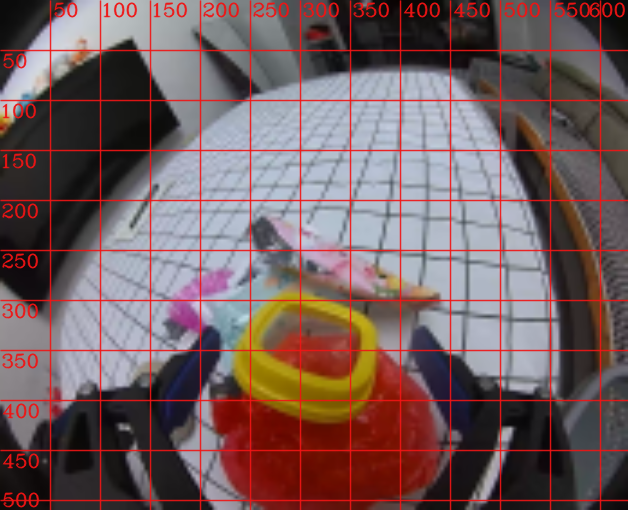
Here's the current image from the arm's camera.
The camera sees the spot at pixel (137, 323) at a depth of 9.6 in.
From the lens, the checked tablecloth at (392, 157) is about 11.0 in away.
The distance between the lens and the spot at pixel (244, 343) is 3.9 in.
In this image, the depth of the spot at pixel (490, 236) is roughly 7.0 in.
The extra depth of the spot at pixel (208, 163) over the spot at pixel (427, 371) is 14.2 in.
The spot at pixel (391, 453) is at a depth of 3.3 in.
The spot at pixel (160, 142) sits 46.4 in from the camera.
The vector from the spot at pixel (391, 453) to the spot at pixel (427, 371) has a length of 1.7 in.
